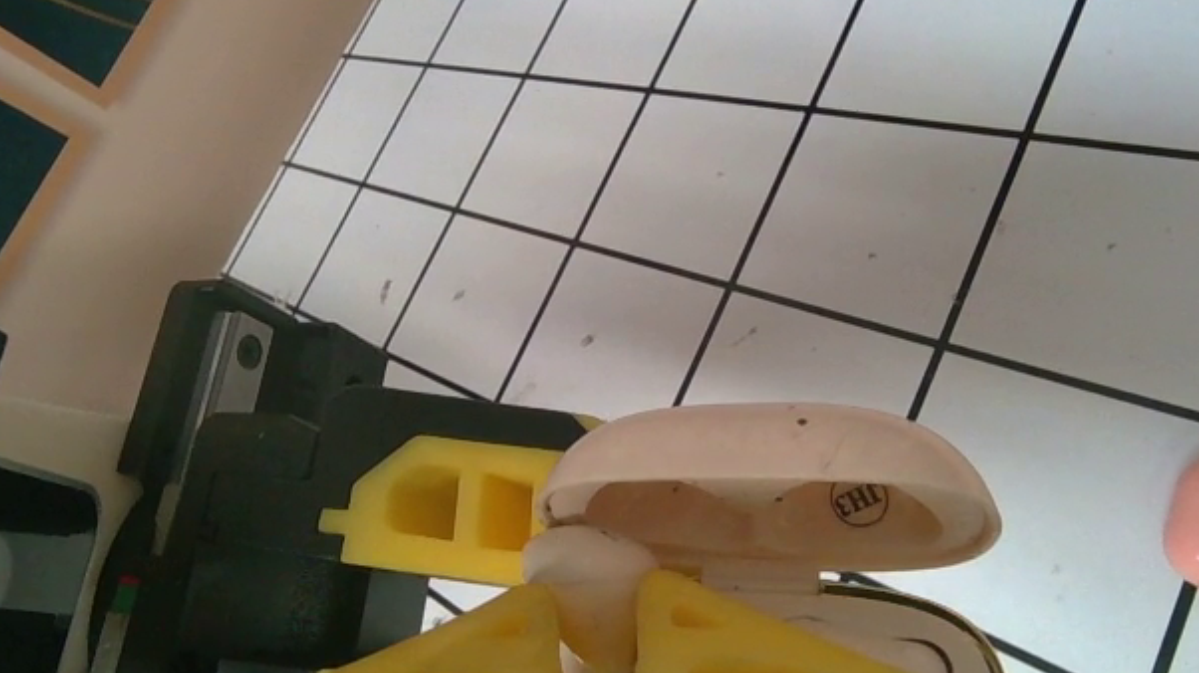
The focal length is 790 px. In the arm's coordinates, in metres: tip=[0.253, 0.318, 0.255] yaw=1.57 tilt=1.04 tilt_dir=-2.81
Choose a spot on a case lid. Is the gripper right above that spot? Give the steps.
Case lid: pixel (719, 486)
Where the gripper would land: (596, 627)
Gap right in the image ≈ 0.016 m
Gap up in the image ≈ 0.015 m
Image right, in the arm's axes = (cos(yaw), sin(yaw)) = (cos(1.57), sin(1.57)) = (0.001, 1.000)
Image up, in the arm's axes = (-sin(yaw), cos(yaw)) = (-1.000, 0.001)
Move = gap right * image right + gap up * image up = 0.016 * (0.001, 1.000) + 0.015 * (-1.000, 0.001) = (-0.015, 0.016) m
New position = tip + move = (0.253, 0.318) + (-0.015, 0.016) = (0.238, 0.334) m
Distance to move = sqrt((-0.015)^2 + 0.016^2) = 0.022 m
Lined up (within 0.02 m)? 0.022 >= 0.02, so no
